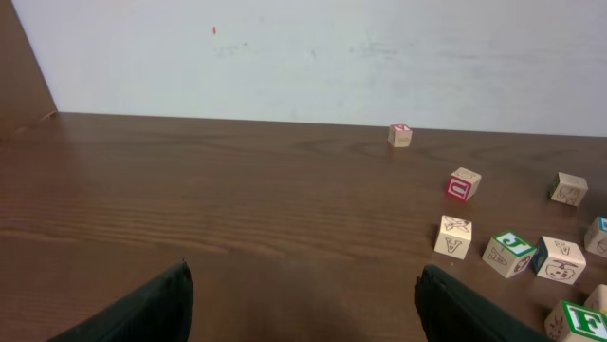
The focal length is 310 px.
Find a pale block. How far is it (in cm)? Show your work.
Pixel: (453, 238)
Endpoints: (449, 256), (458, 219)
Apparent size = √((458 - 449)² + (256 - 219)²) = 38 px
Actual size ≈ 4.0 cm
Depth = focal length × actual size / apparent size = 310 × 4.0 / 38 = 32.6 cm
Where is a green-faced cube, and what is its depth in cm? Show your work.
Pixel: (508, 252)
Endpoints: (490, 241), (525, 265)
Apparent size = √((525 - 490)² + (265 - 241)²) = 42 px
Actual size ≈ 3.9 cm
Depth = focal length × actual size / apparent size = 310 × 3.9 / 42 = 28.8 cm
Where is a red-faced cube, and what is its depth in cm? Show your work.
Pixel: (465, 180)
Endpoints: (457, 198), (469, 170)
Apparent size = √((469 - 457)² + (198 - 170)²) = 30 px
Actual size ≈ 3.9 cm
Depth = focal length × actual size / apparent size = 310 × 3.9 / 30 = 40.3 cm
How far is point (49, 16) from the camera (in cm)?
54.4
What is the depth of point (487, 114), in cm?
57.2
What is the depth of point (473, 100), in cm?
56.0
